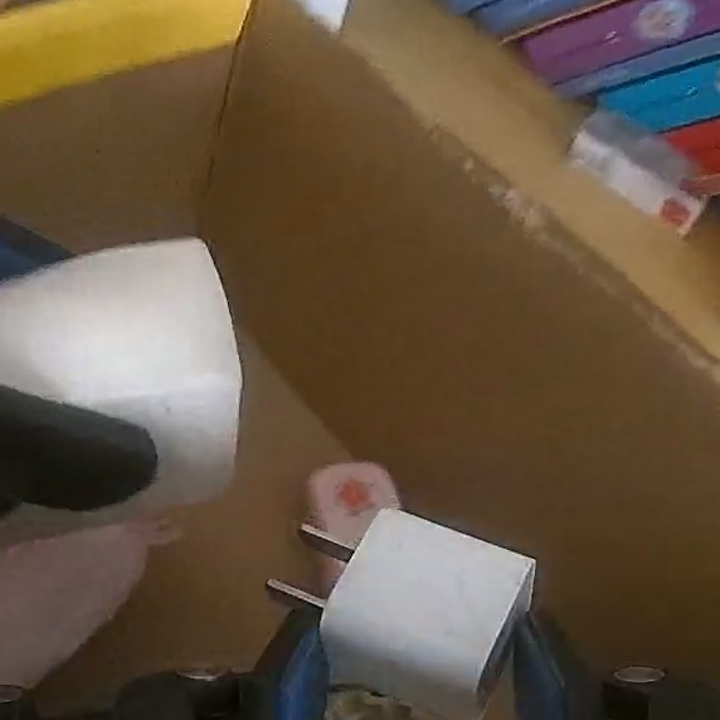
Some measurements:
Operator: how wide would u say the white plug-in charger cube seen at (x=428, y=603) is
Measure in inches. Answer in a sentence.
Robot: A gripper closing on the white plug-in charger cube seen at (x=428, y=603) needs an opening of about 1.1 in.
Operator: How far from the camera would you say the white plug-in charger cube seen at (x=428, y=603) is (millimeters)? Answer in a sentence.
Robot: The white plug-in charger cube seen at (x=428, y=603) lies at roughly 137 mm from the camera.
